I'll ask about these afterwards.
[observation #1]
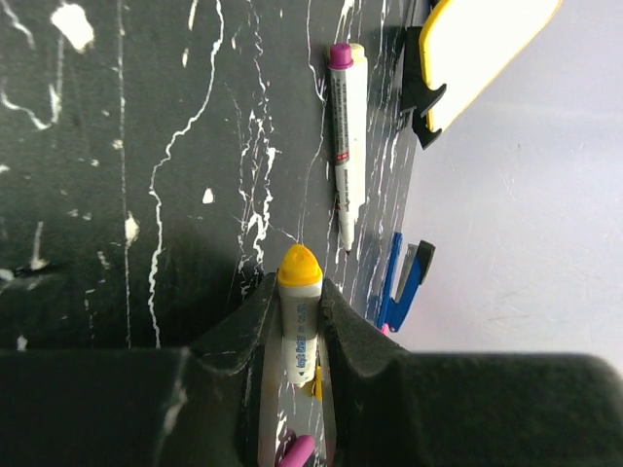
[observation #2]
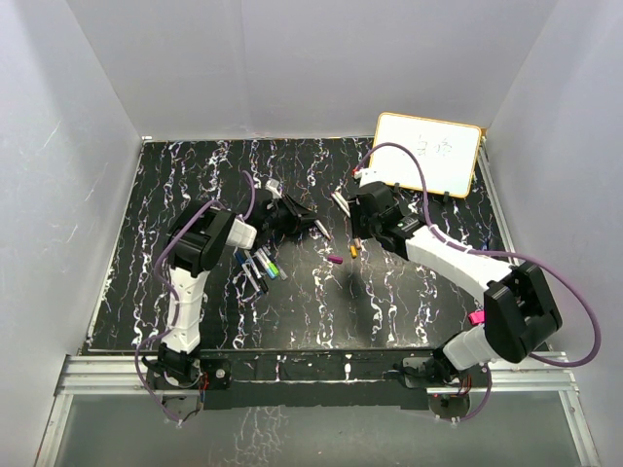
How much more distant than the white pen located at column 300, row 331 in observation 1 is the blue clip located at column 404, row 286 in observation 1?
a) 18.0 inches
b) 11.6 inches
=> a) 18.0 inches
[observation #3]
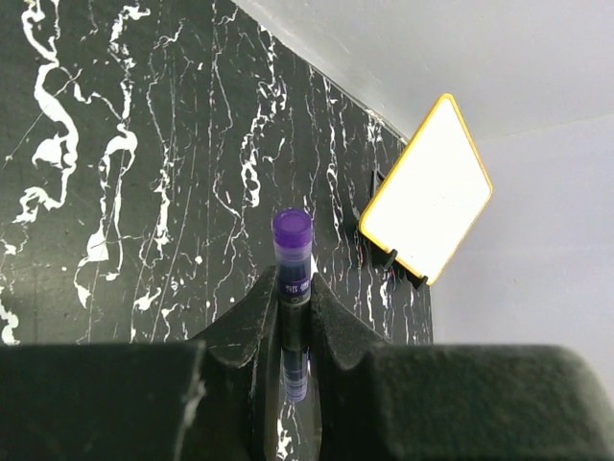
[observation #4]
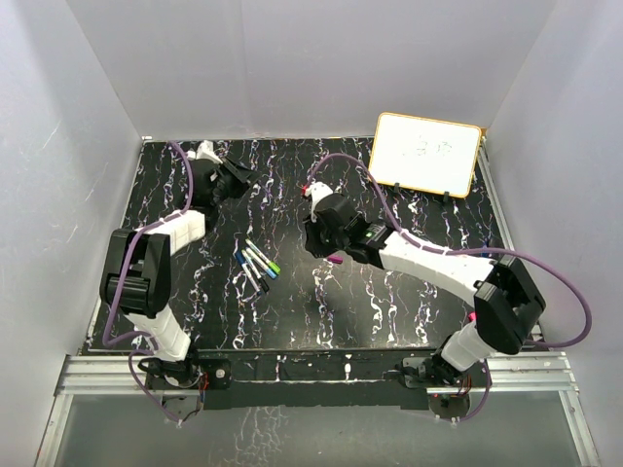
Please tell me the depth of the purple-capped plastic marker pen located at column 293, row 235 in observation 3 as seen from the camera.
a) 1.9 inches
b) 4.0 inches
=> b) 4.0 inches
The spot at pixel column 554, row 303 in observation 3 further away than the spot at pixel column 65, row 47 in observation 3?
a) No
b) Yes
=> b) Yes
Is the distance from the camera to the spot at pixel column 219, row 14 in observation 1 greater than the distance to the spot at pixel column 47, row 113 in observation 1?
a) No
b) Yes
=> b) Yes
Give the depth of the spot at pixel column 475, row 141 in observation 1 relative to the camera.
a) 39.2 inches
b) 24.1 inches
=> b) 24.1 inches
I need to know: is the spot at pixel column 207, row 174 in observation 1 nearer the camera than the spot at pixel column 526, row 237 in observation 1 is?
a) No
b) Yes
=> b) Yes
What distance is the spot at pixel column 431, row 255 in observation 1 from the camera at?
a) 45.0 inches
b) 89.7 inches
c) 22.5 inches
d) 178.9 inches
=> c) 22.5 inches
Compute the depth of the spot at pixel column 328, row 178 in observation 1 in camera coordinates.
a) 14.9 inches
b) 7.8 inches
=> b) 7.8 inches
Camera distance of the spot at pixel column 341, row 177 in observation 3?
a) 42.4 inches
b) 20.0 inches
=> b) 20.0 inches
